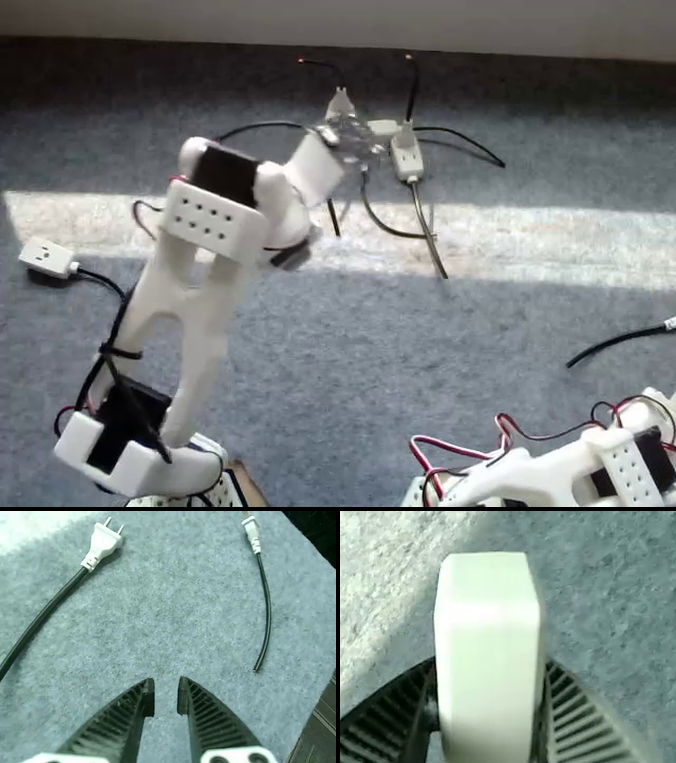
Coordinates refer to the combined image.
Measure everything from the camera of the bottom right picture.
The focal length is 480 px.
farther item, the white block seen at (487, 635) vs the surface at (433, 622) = surface at (433, 622)
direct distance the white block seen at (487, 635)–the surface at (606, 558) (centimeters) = 15
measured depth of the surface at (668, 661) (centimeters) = 25
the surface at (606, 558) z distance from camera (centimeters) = 23
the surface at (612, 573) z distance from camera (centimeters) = 24
